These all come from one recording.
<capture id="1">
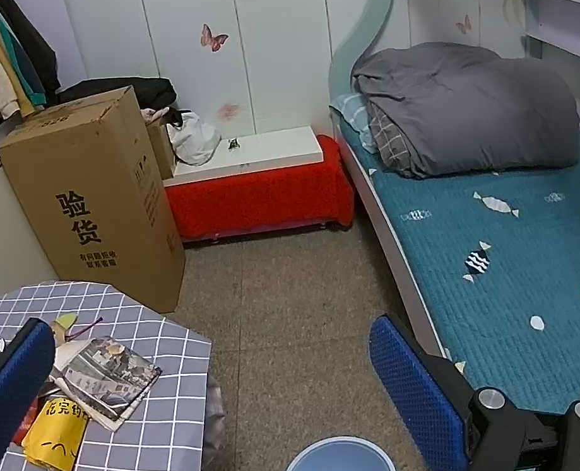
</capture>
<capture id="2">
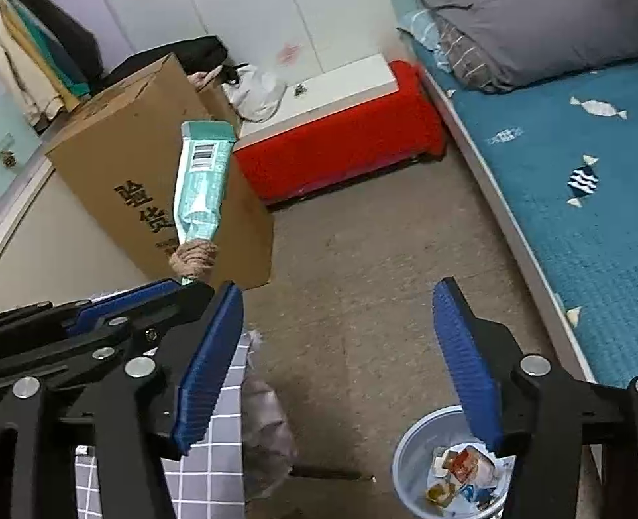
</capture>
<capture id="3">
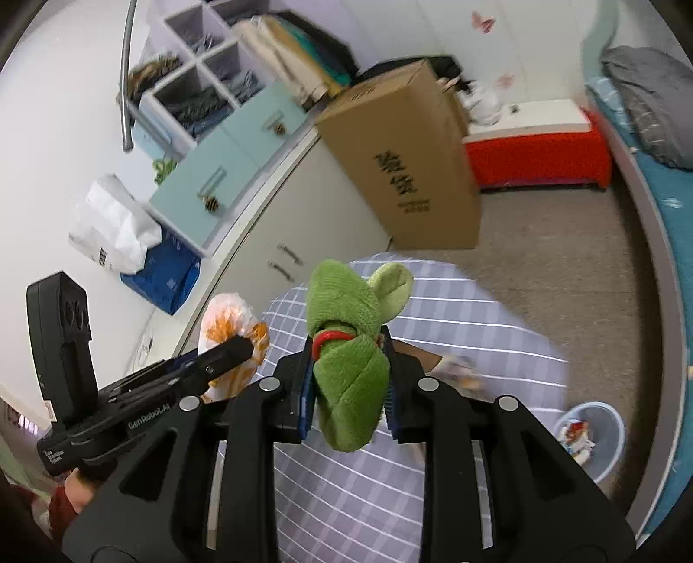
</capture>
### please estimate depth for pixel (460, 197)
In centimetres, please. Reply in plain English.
The camera sees pixel (460, 197) at a depth of 101.5 centimeters.

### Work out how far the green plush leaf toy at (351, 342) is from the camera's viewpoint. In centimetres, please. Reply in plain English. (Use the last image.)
The distance between the lens and the green plush leaf toy at (351, 342) is 9.0 centimeters.

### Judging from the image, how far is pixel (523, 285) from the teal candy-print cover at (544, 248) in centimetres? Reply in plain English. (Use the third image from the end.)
The direct distance between pixel (523, 285) and the teal candy-print cover at (544, 248) works out to 18.7 centimeters.

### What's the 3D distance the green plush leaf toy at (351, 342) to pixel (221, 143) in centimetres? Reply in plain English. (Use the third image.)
Between the green plush leaf toy at (351, 342) and pixel (221, 143), the distance is 94.5 centimeters.

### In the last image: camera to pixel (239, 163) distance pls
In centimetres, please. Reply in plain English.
Along the camera's viewing axis, pixel (239, 163) is 85.2 centimeters out.

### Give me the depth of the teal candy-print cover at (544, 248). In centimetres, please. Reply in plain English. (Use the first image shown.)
Looking through the camera, the teal candy-print cover at (544, 248) is about 95.0 centimeters away.

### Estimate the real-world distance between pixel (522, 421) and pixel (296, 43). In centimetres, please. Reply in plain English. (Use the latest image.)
In the real scene, pixel (522, 421) and pixel (296, 43) are separated by 132.9 centimeters, point to point.

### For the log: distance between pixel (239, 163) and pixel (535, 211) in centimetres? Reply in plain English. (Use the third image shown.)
The vector from pixel (239, 163) to pixel (535, 211) has a length of 136.2 centimeters.

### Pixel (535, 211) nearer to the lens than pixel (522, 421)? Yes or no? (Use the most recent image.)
no

